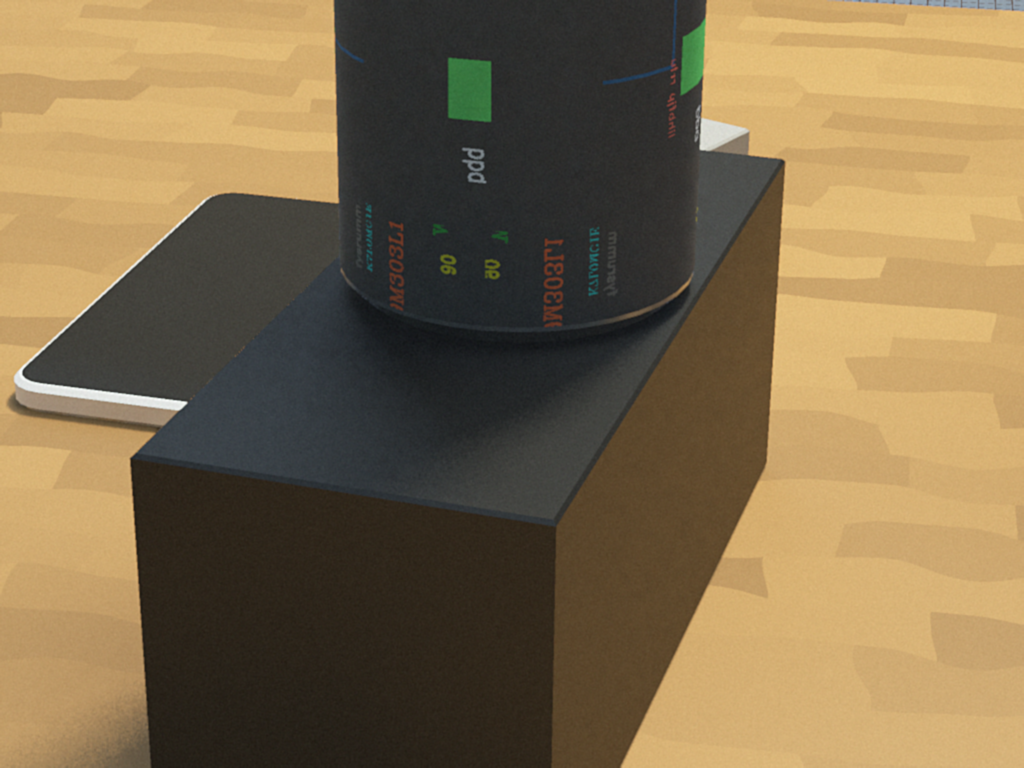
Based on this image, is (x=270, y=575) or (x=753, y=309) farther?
(x=753, y=309)

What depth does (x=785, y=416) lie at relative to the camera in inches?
24.35

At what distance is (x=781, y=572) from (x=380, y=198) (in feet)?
0.490

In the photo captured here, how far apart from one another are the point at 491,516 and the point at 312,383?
0.061 metres

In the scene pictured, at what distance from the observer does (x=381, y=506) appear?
1.316 ft

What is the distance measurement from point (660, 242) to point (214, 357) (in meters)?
0.204

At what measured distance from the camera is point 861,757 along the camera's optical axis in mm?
475

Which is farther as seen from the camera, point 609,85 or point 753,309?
point 753,309

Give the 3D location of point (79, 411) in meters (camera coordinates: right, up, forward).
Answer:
(-0.114, -0.007, 0.612)

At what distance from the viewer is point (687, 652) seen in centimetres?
51.1

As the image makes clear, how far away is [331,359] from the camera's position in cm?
45.0

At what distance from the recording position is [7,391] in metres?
0.628

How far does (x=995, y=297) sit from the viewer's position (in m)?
0.693

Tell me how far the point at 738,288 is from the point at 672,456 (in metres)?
0.060

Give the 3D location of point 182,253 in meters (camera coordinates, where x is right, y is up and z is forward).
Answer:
(-0.099, 0.039, 0.697)

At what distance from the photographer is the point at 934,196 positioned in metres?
0.770

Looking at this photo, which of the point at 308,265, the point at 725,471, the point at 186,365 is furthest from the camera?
the point at 308,265

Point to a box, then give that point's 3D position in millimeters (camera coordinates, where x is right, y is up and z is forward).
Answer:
[453, 521], at (-10, -24, 398)
